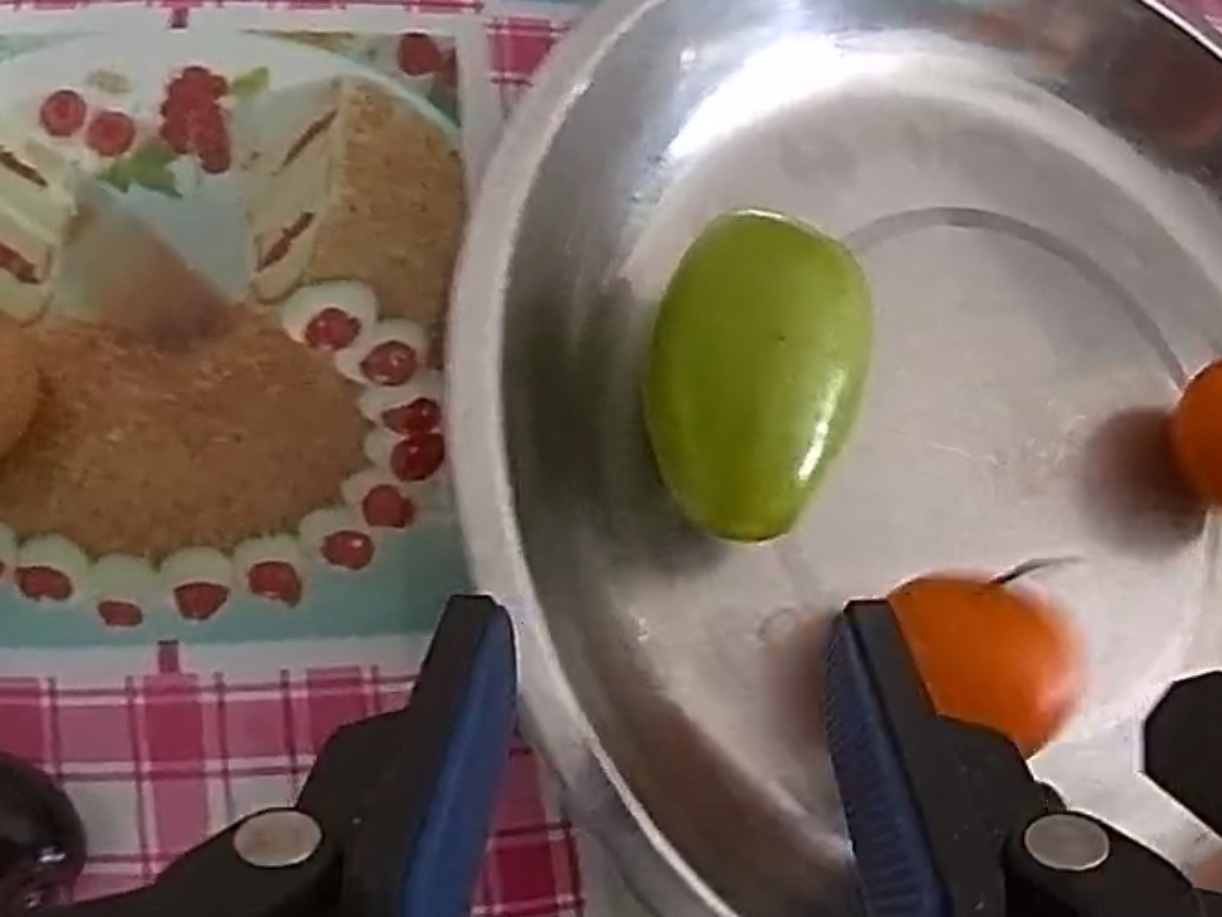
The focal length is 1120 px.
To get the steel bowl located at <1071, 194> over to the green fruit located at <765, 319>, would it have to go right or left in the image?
left

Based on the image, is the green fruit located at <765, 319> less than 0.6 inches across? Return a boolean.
false

